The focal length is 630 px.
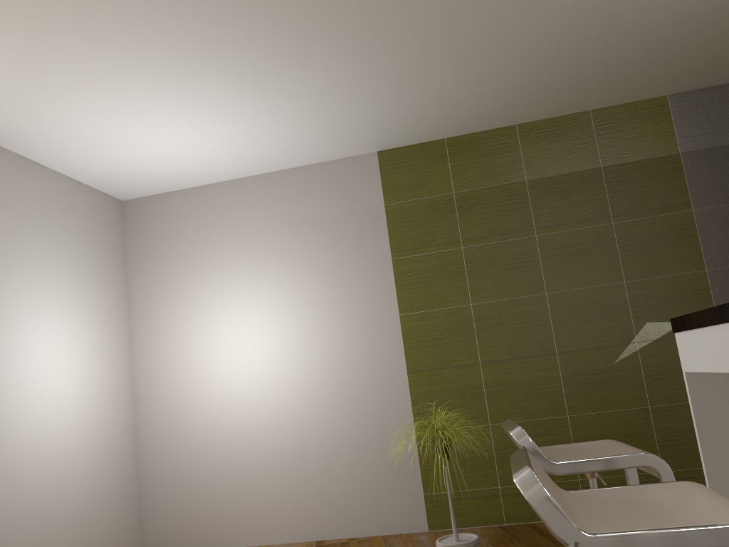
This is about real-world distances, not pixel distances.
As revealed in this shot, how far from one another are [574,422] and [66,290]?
3.54m

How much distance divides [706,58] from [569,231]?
4.40 feet

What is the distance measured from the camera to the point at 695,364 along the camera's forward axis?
7.01 ft

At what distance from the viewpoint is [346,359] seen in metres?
4.60

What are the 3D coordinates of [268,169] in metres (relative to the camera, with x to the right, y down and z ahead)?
(-0.74, -0.80, 4.87)

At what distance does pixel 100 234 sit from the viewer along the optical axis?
4793 millimetres

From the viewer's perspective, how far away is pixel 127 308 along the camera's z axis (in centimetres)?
500

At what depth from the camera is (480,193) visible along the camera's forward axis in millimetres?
4582

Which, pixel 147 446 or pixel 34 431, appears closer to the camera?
pixel 34 431

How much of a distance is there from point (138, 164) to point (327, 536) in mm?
2943

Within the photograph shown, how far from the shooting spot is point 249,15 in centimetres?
289

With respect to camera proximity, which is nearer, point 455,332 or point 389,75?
point 389,75

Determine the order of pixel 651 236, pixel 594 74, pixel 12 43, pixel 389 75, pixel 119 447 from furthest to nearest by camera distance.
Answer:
1. pixel 119 447
2. pixel 651 236
3. pixel 594 74
4. pixel 389 75
5. pixel 12 43

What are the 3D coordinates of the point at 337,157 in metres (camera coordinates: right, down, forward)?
(-0.20, -0.89, 4.80)

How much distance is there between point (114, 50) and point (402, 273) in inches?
95.0

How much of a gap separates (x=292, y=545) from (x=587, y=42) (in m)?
3.75

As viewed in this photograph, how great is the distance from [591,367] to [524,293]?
666 mm

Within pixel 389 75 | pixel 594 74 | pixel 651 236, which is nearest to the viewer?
pixel 389 75

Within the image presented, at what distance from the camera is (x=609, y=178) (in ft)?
14.5

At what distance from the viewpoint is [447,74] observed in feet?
12.1

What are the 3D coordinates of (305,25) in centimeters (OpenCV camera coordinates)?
(-28, -119, 302)

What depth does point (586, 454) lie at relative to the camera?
1.96m

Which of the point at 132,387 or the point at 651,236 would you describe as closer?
the point at 651,236
